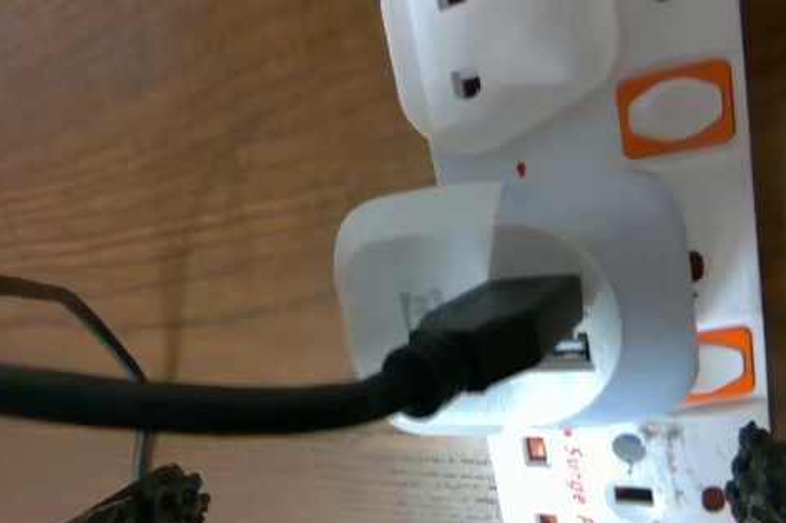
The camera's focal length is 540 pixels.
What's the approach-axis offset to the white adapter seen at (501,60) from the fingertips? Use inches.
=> I'd say 1.9 inches.
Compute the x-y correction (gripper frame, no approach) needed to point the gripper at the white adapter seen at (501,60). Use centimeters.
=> Shift 1.2 centimeters to the right and 6.9 centimeters up.
